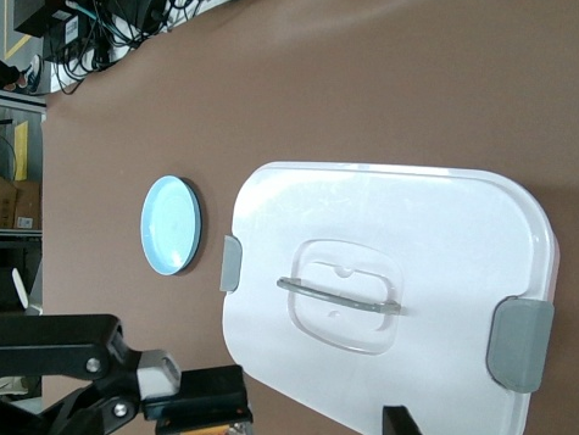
The spot at pixel x=143, y=224 has a depth from the camera of 92.4 centimeters.
Ranking the spot at pixel x=109, y=289 and the spot at pixel x=221, y=17 by depth, the farther comes out as the spot at pixel x=109, y=289.
The spot at pixel x=561, y=349 and the spot at pixel x=143, y=224 are 73.5 centimeters apart.
In camera coordinates, the spot at pixel x=506, y=402 has a depth of 33.2 centimeters.
